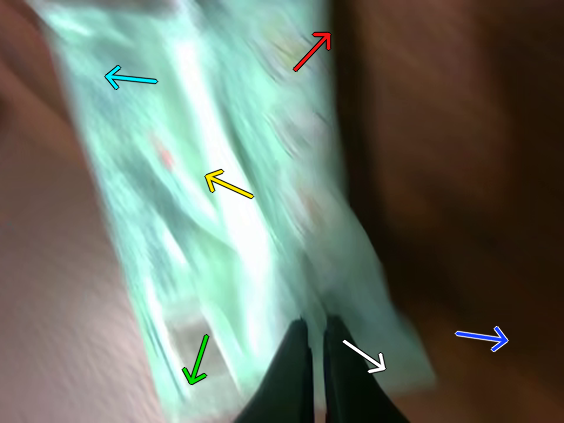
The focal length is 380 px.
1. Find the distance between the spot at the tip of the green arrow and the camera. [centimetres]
12.7 cm
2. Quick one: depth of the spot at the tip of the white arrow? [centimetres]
11.7 cm
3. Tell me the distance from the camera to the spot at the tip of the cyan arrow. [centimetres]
13.0 cm
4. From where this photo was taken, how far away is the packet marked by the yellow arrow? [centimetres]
12.5 cm
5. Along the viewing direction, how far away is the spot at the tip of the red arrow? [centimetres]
12.2 cm
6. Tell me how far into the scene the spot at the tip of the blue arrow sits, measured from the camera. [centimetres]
11.8 cm
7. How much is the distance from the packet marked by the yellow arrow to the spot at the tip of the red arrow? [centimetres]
6.0 cm
